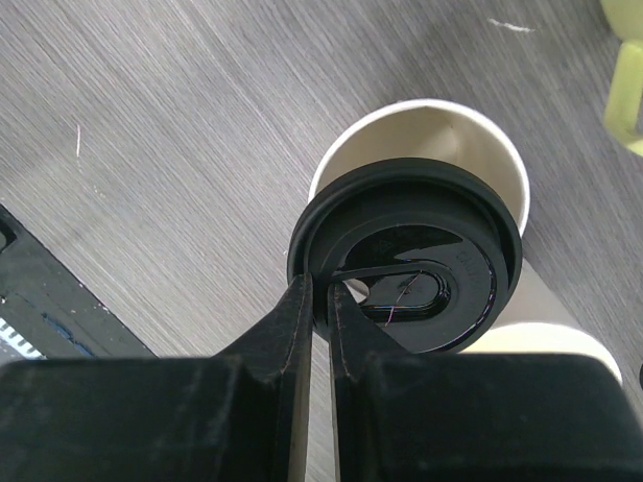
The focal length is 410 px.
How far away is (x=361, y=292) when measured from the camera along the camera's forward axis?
0.474ft

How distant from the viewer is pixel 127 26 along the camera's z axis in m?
0.25

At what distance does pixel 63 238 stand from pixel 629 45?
396mm

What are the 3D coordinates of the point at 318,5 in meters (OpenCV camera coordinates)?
(-0.002, -0.135, 0.232)

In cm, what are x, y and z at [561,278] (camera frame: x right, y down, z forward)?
(16.8, 2.6, 28.2)

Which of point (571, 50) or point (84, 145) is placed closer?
point (571, 50)

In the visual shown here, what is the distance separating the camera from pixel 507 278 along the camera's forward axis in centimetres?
13.1

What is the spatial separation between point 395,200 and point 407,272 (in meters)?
0.03

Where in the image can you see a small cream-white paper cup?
(451, 118)

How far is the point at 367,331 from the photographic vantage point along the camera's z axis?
9.2cm

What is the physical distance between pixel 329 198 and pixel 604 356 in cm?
14.5

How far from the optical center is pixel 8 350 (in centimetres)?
40.8

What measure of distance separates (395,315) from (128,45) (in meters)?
0.24

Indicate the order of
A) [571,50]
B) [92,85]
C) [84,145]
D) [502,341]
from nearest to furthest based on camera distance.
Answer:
[502,341], [571,50], [92,85], [84,145]

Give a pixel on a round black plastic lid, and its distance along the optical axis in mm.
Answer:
[420,240], 129 mm

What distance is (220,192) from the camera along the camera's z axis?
0.967ft

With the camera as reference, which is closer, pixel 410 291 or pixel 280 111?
pixel 410 291

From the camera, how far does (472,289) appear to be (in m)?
0.14

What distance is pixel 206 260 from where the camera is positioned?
32.4 centimetres
